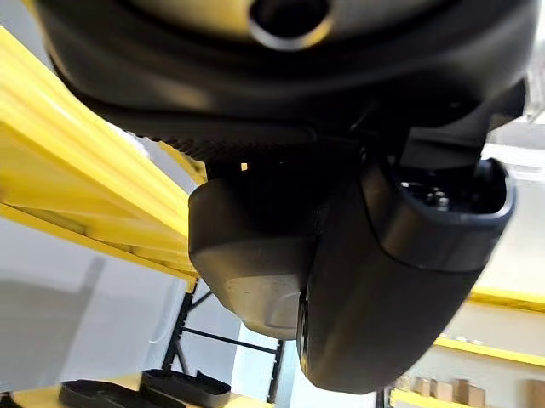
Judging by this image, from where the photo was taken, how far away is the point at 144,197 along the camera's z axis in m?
0.282

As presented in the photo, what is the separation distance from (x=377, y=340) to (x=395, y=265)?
0.104 feet

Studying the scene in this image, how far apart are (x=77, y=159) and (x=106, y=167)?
26mm

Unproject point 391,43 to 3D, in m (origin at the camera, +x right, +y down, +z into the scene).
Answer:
(0.019, -0.030, 0.046)

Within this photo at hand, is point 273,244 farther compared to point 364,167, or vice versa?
point 273,244

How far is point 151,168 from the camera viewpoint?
0.950 feet

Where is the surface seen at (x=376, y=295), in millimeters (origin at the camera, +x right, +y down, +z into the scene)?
(24, 22, 68)

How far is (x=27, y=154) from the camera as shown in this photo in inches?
7.79

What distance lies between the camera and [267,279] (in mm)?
108

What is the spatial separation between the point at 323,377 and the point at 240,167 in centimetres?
8.9

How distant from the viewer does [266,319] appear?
0.129m

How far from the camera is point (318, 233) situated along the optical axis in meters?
0.089

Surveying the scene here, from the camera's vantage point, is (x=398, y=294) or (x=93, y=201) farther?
(x=93, y=201)

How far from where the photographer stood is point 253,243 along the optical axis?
0.097m

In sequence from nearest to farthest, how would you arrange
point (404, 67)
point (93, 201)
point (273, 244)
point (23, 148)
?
point (404, 67) → point (273, 244) → point (23, 148) → point (93, 201)

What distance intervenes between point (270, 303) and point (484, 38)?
0.112 meters

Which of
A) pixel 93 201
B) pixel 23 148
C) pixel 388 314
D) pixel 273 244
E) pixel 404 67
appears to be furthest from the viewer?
pixel 93 201

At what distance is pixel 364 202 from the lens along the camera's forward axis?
6.1cm

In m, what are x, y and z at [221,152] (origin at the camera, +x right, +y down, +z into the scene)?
(-0.017, -0.016, 0.069)

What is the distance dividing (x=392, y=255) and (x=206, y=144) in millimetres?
52

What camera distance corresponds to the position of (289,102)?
0.174 feet

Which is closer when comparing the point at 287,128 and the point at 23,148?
the point at 287,128

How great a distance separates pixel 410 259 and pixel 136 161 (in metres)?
0.287
